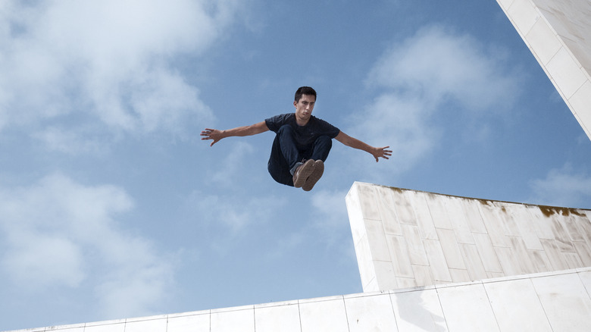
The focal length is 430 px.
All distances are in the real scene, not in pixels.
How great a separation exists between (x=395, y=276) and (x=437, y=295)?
230cm

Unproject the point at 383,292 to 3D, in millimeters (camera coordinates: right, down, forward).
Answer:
(1595, 2294, 7809)

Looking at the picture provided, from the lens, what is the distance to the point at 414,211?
1151 cm

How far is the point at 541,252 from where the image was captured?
1171cm

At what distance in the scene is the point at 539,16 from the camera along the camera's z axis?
7.49 meters

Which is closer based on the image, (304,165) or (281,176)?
(304,165)

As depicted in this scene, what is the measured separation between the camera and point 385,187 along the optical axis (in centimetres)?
1170

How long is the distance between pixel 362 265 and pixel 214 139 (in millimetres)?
5758

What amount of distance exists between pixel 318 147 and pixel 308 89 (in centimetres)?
84

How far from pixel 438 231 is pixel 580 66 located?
18.1ft

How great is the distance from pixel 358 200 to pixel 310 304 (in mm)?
4026

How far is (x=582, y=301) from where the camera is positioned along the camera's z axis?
24.2 feet

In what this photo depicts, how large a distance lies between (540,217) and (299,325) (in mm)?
8814

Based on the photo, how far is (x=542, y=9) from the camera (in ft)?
25.1

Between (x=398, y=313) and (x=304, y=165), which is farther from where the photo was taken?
(x=398, y=313)

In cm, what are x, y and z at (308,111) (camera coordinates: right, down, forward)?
(19, -77, 609)

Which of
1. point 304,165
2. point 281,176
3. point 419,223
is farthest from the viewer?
point 419,223

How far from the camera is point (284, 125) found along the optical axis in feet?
20.7

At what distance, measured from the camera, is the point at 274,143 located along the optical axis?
6.59m

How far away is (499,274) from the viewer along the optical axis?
1087cm

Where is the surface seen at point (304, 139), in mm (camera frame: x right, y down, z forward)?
(138, -393, 6312)

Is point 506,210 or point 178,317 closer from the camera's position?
point 178,317

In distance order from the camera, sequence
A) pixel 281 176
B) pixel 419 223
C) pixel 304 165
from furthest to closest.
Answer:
1. pixel 419 223
2. pixel 281 176
3. pixel 304 165
